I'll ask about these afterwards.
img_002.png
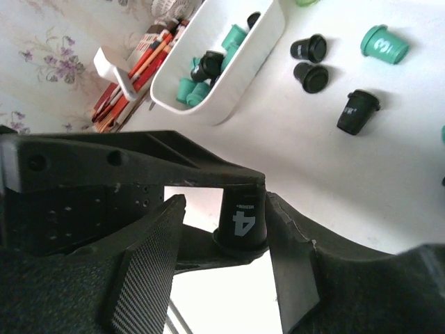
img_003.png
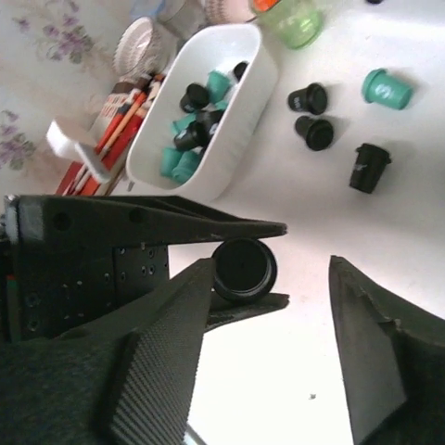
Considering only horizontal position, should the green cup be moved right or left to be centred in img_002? left
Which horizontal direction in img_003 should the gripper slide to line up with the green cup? right
